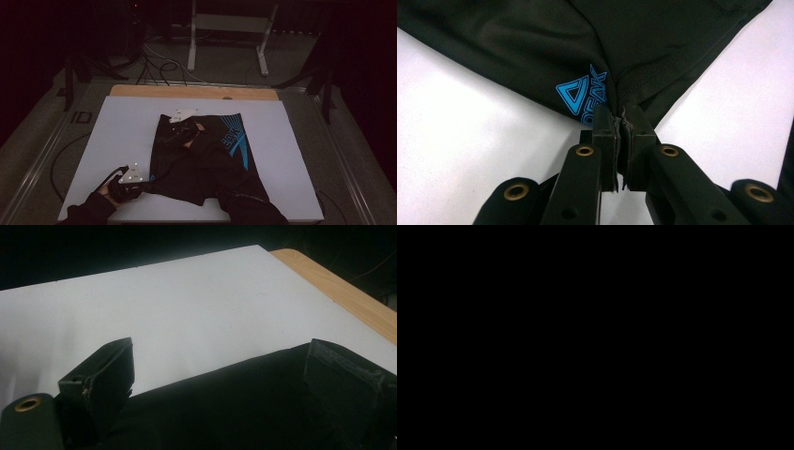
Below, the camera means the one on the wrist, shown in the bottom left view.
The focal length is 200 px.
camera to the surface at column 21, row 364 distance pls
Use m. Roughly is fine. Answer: Around 0.22 metres.
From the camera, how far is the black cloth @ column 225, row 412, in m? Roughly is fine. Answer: Around 0.18 metres.
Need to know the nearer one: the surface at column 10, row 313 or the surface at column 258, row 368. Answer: The surface at column 258, row 368.
